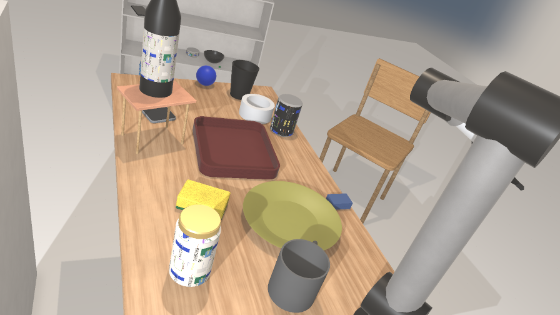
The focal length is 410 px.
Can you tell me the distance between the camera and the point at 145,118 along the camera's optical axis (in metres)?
1.116

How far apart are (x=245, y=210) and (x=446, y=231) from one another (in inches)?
17.90

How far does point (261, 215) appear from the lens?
908 millimetres

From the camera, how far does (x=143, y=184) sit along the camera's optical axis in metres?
0.901

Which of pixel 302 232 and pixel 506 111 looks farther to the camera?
pixel 302 232

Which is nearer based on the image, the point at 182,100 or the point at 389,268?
the point at 389,268

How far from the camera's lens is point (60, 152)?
2.324 metres

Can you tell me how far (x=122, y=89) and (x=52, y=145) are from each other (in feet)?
5.575

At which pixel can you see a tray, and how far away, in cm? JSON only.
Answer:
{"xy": [234, 149], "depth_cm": 109.9}

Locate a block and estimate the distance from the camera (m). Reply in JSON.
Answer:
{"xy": [339, 200], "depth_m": 1.002}

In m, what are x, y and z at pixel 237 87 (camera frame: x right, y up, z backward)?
(-0.139, 0.226, -1.322)

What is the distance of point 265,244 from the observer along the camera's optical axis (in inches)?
33.32

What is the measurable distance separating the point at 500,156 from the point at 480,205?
0.232 feet

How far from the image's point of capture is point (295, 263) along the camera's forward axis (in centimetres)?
78.6

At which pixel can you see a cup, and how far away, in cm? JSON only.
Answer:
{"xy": [242, 78], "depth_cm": 129.6}

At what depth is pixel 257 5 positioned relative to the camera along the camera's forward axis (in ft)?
8.747

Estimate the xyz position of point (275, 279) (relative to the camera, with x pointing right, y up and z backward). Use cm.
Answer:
(-0.7, -21.4, -72.0)

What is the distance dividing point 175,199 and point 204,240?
25.8cm

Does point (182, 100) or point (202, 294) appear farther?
point (182, 100)

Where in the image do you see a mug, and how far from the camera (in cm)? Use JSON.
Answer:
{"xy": [295, 286], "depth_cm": 69.2}

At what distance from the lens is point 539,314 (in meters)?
2.255
